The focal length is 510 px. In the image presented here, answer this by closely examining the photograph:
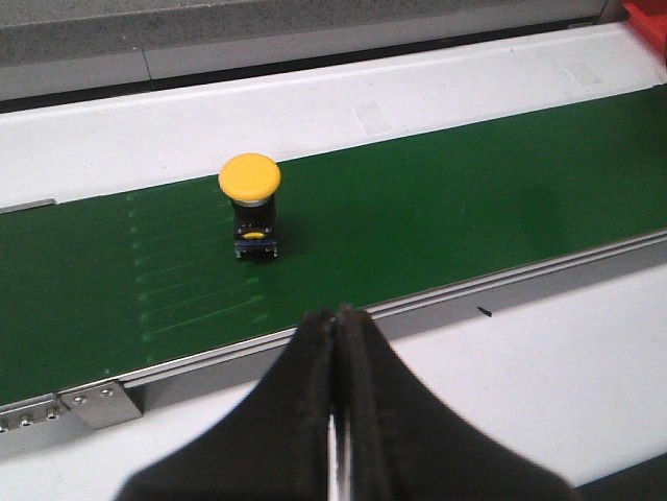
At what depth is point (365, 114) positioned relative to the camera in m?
0.57

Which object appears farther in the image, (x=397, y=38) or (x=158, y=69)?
(x=397, y=38)

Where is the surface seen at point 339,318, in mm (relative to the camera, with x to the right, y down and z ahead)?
(1, 20, 113)

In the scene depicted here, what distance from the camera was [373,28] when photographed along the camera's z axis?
1.952 feet

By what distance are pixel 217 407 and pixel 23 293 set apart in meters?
0.15

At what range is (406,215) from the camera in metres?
0.40

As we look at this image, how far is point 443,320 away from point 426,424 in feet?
1.20

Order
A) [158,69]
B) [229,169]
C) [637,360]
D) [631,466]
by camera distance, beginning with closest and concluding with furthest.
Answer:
1. [229,169]
2. [631,466]
3. [637,360]
4. [158,69]

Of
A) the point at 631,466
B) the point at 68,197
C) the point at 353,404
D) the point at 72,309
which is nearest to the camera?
the point at 353,404

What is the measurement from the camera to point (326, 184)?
41.4 cm

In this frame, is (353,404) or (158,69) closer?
(353,404)

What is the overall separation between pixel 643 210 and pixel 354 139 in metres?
0.27

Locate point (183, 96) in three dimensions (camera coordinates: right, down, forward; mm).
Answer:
(-167, -145, 569)

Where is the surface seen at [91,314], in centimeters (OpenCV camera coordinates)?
(-15.9, 5.7, 33.7)

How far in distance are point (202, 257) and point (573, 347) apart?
0.992 feet

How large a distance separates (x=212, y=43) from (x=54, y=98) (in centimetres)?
17.9

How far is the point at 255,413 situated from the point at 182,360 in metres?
0.27

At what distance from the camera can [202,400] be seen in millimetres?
378

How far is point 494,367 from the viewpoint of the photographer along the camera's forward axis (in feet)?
1.32

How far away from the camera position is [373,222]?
393mm

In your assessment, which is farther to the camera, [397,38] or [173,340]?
[397,38]

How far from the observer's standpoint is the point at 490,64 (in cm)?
63.5

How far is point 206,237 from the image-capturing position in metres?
0.38
